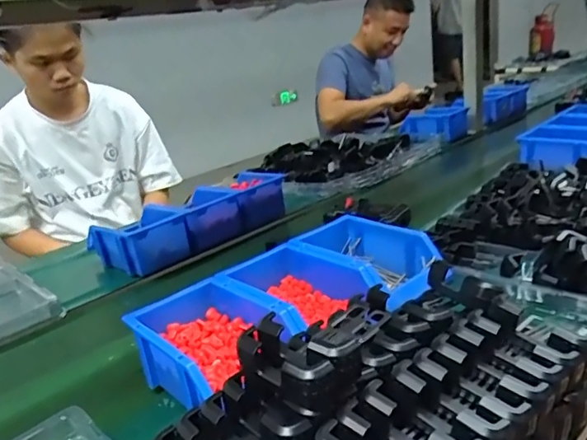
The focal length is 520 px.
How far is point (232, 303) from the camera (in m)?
0.516
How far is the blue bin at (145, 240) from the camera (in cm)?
91.2
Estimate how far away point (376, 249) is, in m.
0.659
